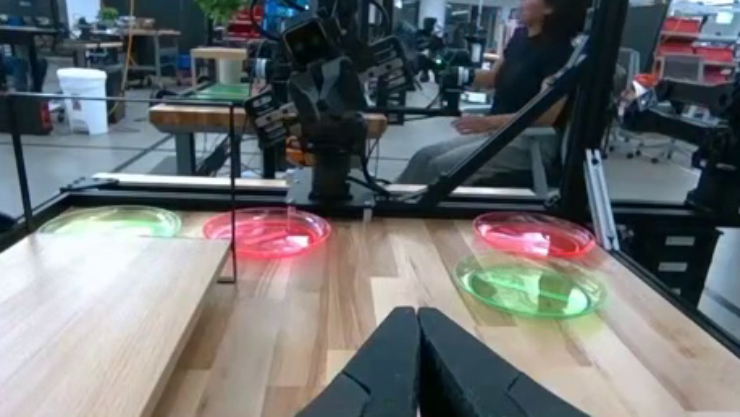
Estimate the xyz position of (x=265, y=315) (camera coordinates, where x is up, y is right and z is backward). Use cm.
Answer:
(-10.1, -9.8, -48.5)

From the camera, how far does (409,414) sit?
0.06 metres

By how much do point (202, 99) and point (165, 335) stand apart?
1640 millimetres

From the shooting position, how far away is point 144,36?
482.4 cm

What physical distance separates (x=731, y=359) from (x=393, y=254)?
359 millimetres

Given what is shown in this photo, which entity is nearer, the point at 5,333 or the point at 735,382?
the point at 5,333

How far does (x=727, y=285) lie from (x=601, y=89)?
2491 millimetres

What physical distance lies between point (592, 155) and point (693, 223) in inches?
8.12

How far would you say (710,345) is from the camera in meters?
0.47

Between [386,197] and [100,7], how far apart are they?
5.10 m

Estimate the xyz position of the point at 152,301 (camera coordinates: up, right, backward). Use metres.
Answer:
(-0.074, -0.172, -0.409)

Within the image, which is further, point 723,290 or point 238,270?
point 723,290

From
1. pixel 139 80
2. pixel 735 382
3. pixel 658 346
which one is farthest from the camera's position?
pixel 139 80

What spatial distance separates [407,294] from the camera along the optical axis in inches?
21.25

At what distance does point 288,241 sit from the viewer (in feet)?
2.12

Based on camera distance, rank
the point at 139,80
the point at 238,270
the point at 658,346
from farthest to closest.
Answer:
the point at 139,80, the point at 238,270, the point at 658,346

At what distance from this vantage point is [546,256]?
0.65 metres

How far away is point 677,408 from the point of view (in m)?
0.38

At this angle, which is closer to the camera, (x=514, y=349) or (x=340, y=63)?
(x=514, y=349)

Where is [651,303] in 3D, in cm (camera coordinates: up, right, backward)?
(-10.2, 30.4, -55.4)

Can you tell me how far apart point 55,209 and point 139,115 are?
5062mm

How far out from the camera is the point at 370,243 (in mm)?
676

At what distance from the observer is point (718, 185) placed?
791 mm
